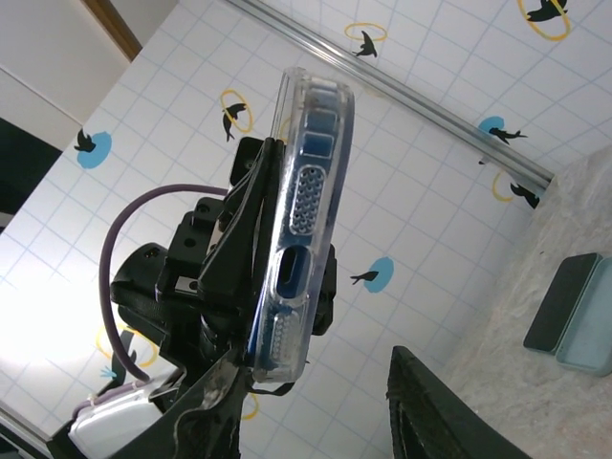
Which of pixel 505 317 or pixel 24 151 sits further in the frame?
pixel 24 151

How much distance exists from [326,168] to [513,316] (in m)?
0.64

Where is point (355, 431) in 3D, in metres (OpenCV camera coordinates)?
(0.093, 0.411, 0.757)

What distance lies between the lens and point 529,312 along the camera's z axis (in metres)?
0.56

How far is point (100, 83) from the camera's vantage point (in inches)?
82.60

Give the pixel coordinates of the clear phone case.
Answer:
[320, 105]

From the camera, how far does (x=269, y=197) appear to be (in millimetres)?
173

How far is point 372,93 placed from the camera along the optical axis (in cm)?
86.6

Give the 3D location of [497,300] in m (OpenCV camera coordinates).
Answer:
(0.341, 0.128, 0.675)

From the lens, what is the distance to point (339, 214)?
827 mm

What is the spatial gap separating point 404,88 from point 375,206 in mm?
274

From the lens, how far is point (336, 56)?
0.85 m

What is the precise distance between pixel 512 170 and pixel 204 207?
800mm

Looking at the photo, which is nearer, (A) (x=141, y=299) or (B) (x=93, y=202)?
(A) (x=141, y=299)

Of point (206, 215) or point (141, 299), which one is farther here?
point (141, 299)

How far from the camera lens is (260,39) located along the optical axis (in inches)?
34.66

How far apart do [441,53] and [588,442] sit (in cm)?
63.3

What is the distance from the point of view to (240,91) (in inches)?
34.01
